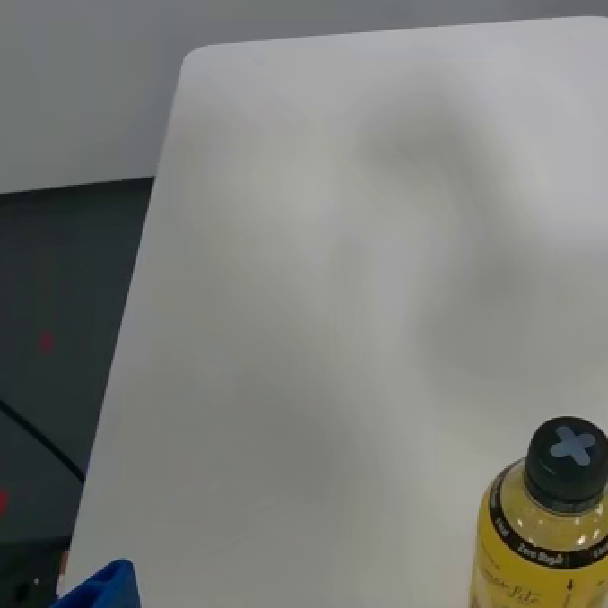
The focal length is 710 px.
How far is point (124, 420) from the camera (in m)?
0.528
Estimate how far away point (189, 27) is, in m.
1.768
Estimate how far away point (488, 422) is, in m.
0.531
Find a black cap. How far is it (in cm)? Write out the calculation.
Location: (562, 461)
Endpoints: (568, 416), (568, 510)
Size in pixels = 510 - 416 = 94 px
Real size ≈ 3.5 cm
Depth = focal length * real size / size in pixels = 710 * 3.5 / 94 = 26.4 cm
